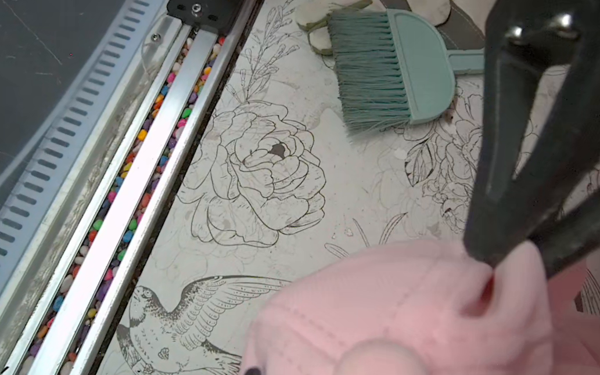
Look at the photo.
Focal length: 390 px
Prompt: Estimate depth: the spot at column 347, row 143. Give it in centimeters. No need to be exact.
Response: 37 cm

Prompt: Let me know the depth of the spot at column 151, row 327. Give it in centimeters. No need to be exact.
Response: 31 cm

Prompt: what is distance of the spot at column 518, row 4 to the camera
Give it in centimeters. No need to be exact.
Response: 12 cm

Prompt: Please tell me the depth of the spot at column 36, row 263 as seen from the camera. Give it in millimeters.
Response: 313 mm

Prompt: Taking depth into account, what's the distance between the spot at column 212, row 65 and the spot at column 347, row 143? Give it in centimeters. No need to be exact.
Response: 16 cm

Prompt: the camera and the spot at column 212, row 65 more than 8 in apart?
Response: Yes

